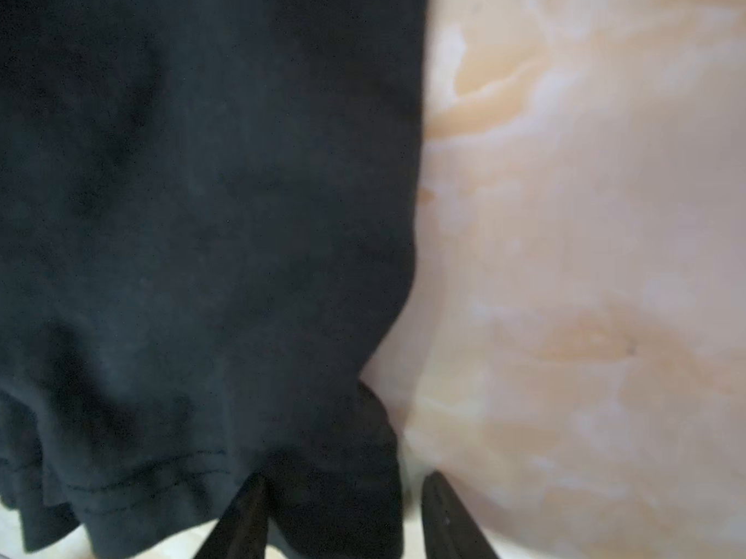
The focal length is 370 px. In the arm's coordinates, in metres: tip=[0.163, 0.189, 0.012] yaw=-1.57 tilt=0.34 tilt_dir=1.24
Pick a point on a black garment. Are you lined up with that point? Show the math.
Black garment: at (121, 144)
Where the gripper would land: (338, 495)
Gap right in the image ≈ -0.044 m
Gap up in the image ≈ 0.078 m
Image right, in the arm's axes = (cos(yaw), sin(yaw)) = (cos(-1.57), sin(-1.57)) = (0.001, -1.000)
Image up, in the arm's axes = (-sin(yaw), cos(yaw)) = (1.000, 0.001)
Move = gap right * image right + gap up * image up = -0.044 * (0.001, -1.000) + 0.078 * (1.000, 0.001) = (0.078, 0.044) m
Target = tip + move = (0.163, 0.189) + (0.078, 0.044) = (0.241, 0.233) m
Length of the move = sqrt(0.078^2 + 0.044^2) = 0.090 m
Lined up (within 0.02 m)? 0.090 >= 0.02, so no
